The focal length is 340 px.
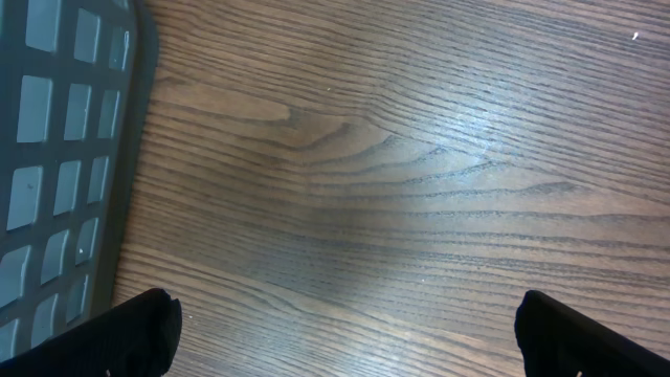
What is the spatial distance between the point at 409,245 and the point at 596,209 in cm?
12.0

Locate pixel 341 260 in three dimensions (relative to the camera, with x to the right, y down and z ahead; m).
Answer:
(0.004, 0.049, 0.235)

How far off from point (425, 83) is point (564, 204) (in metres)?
0.12

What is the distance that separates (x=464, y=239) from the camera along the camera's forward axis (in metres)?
0.23

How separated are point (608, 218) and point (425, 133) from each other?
0.423ft

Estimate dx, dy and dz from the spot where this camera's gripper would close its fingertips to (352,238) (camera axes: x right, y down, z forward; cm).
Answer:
(1.2, -0.1, 13.7)

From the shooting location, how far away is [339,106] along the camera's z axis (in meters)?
0.22

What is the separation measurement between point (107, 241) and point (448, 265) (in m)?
0.23

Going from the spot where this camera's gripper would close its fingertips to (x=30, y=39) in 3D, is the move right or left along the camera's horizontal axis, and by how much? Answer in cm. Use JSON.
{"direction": "left", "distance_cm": 12.1}

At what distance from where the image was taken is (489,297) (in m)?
0.23

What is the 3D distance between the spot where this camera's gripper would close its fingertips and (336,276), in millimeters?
144

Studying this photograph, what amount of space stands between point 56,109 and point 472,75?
0.732ft

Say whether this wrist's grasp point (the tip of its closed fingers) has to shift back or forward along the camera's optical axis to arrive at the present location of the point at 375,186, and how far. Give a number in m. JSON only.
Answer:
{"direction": "forward", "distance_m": 0.131}

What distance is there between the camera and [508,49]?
207 mm

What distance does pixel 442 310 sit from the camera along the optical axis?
0.23 meters

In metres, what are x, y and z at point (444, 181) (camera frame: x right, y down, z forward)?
(0.070, -0.005, 0.222)

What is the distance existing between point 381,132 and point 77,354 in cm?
18.9

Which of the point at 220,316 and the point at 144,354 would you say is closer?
the point at 144,354

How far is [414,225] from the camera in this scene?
0.23 metres

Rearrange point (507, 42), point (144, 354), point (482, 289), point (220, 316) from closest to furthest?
1. point (144, 354)
2. point (507, 42)
3. point (482, 289)
4. point (220, 316)

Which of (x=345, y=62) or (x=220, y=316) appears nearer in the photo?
(x=345, y=62)

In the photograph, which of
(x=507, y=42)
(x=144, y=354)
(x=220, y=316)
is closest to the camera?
(x=144, y=354)

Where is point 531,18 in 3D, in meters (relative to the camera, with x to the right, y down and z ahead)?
(0.118, -0.103, 0.203)

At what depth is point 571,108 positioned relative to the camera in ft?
0.68

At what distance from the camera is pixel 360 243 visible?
232mm

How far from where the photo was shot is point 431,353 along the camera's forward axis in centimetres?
23.8

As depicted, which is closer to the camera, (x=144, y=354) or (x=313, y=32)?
(x=144, y=354)
